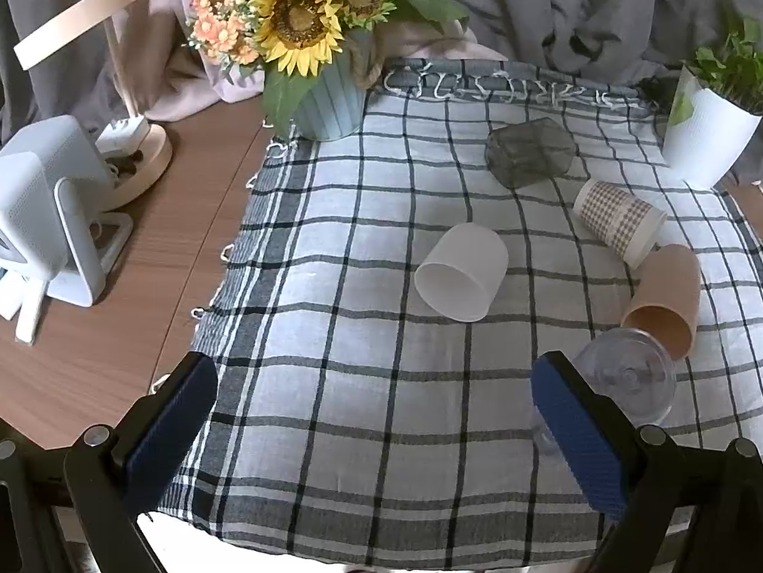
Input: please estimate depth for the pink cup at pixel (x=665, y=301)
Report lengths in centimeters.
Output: 24.6 centimeters
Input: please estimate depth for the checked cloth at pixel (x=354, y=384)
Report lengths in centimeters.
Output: 30.0 centimeters
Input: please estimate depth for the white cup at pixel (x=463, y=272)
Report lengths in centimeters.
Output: 28.5 centimeters
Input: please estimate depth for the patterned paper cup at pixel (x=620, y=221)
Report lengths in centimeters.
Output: 32.5 centimeters
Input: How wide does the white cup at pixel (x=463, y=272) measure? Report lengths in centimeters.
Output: 6.4 centimeters
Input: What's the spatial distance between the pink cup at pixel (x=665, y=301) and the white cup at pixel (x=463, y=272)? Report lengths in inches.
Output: 6.9 inches
